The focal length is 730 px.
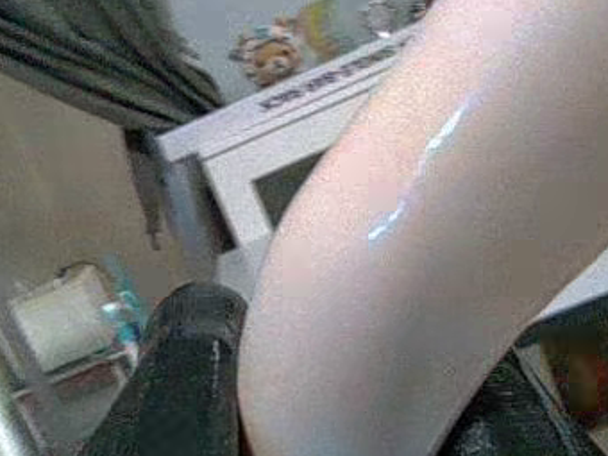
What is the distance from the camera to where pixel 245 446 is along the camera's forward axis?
6.4cm

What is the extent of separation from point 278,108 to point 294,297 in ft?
3.196

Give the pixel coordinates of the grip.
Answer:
(467, 197)

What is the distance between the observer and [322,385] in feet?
0.201

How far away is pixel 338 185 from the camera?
0.206 feet

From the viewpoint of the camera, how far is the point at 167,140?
101.7 centimetres

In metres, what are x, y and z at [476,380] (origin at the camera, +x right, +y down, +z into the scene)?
(0.014, 0.013, 0.061)

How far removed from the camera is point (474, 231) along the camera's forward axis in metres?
0.057

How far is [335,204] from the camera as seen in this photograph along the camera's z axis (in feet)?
0.204

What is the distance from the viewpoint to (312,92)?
1.024m

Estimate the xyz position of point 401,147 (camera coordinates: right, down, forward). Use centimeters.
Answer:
(0.8, -0.6, 5.9)

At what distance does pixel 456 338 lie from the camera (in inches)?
2.34
